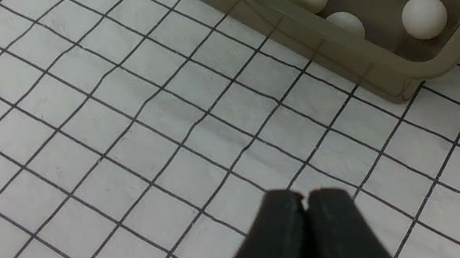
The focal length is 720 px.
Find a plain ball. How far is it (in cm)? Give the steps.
Position in the image: (424, 13)
Opposite edges: (402, 17), (447, 17)
Apparent size = 447 - 402 = 45 px
Actual size ≈ 3.9 cm
Depth = focal length · actual size / apparent size = 720 · 3.9 / 45 = 62.4 cm
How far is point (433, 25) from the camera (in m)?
0.645
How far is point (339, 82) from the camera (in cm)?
64.3
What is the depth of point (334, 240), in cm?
9.5
